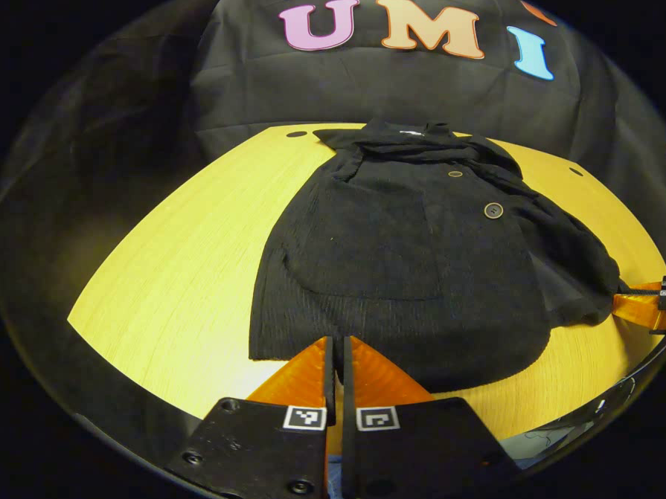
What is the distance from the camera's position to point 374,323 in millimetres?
149

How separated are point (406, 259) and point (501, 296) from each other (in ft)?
0.290

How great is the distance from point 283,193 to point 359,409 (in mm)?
273

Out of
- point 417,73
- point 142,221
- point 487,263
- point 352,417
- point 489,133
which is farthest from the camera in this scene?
point 489,133

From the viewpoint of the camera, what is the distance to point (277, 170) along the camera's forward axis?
345 mm

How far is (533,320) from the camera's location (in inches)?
4.79

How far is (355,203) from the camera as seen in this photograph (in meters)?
0.249

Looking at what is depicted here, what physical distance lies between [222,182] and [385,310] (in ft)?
1.059

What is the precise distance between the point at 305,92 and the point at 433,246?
795mm

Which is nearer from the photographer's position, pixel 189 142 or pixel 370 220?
pixel 370 220

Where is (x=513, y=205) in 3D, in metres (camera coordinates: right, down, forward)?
(0.214, -0.059, 0.215)

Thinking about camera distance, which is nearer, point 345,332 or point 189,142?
point 345,332

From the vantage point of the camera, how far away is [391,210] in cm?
23.6

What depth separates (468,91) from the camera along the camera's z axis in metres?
0.496

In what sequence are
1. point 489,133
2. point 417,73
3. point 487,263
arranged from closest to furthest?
1. point 487,263
2. point 417,73
3. point 489,133

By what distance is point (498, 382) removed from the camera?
0.343 feet

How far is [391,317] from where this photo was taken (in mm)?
151

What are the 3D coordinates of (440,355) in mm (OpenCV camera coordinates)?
(68, 78, 125)

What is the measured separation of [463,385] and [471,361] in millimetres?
20

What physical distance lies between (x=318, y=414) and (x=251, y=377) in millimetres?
85

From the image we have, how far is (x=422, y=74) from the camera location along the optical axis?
1.666 ft

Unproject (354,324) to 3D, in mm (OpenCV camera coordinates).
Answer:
(14, 57, 150)

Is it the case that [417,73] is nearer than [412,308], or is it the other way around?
[412,308]
